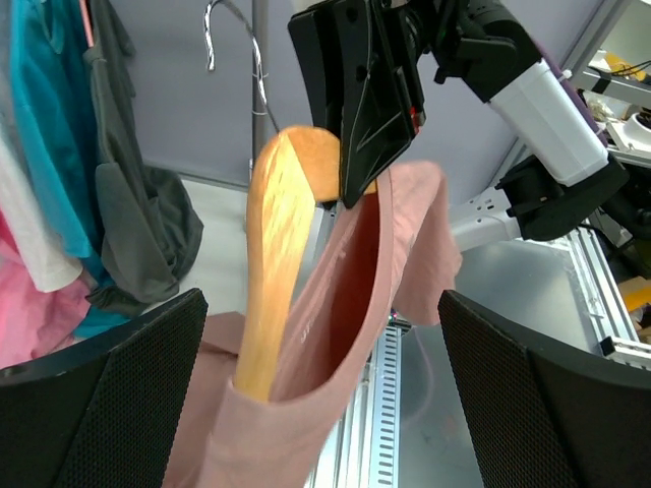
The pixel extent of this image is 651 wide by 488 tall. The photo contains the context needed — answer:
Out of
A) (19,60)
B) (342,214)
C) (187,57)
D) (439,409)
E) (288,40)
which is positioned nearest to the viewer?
(342,214)

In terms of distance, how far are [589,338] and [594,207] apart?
1.242ft

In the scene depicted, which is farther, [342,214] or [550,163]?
[550,163]

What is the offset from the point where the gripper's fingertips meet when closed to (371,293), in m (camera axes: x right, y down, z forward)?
(0.035, 0.014, 0.144)

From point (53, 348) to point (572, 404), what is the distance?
0.636 metres

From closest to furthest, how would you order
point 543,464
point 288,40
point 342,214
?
point 543,464 < point 342,214 < point 288,40

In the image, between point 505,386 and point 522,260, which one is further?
point 522,260

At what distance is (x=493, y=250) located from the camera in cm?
83.2

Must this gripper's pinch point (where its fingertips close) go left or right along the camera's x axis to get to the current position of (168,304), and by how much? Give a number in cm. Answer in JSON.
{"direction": "left", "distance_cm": 4.8}

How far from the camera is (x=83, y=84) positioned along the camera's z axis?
19.38 inches

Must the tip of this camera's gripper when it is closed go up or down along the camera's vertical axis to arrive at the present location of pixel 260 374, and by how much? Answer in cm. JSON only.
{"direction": "down", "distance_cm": 3.7}

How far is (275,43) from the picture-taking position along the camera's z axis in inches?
26.36

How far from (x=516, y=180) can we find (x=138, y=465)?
51.0cm

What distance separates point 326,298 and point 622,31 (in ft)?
2.636

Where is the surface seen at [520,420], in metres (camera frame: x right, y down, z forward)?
(0.043, 0.039, 0.088)

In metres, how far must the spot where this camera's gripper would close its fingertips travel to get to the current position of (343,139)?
0.125

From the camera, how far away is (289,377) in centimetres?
24.9

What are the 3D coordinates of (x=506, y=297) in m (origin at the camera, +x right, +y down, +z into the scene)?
(0.343, 0.095, 0.757)

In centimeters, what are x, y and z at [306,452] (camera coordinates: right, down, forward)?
(-1.1, 11.0, 21.1)

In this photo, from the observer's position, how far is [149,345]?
102 millimetres

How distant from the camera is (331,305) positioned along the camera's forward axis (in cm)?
28.1

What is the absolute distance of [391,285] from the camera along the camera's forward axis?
0.938ft

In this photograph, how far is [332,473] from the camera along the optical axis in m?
0.521

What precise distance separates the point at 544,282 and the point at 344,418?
0.507m

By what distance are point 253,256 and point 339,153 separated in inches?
3.74

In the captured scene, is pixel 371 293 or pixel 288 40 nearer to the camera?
pixel 371 293

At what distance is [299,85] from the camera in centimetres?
72.2
